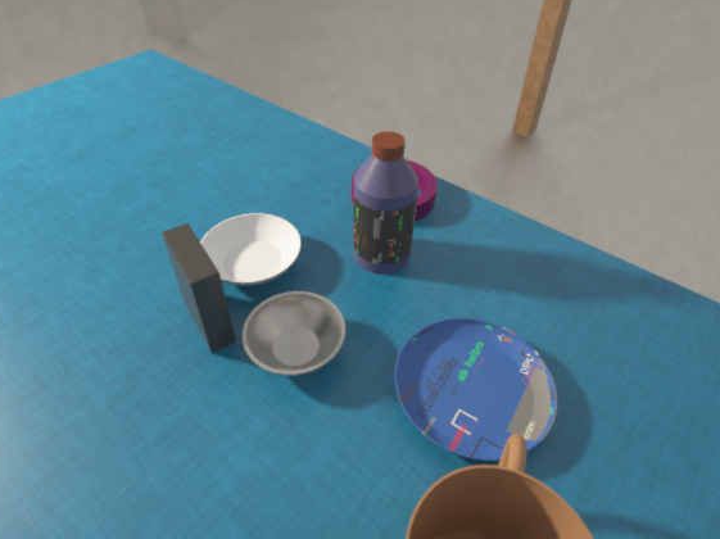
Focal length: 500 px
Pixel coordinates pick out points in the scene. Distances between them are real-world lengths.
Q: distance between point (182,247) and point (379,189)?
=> 17.9 cm.
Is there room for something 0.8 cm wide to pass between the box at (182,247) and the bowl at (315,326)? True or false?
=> True.
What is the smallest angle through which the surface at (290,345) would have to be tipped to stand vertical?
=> 90 deg.
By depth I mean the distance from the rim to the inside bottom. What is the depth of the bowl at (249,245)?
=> 2.2 cm.
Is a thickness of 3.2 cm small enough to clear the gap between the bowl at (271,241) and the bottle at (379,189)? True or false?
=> True.
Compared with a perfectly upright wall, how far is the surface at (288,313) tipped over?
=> 47 deg.
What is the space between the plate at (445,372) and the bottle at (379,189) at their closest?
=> 8.3 cm.
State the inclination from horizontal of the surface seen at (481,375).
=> 0 deg.
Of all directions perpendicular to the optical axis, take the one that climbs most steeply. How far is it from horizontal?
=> 44 deg.
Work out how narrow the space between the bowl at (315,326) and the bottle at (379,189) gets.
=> 7.4 cm.
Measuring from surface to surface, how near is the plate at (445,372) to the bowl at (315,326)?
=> 4.8 cm.
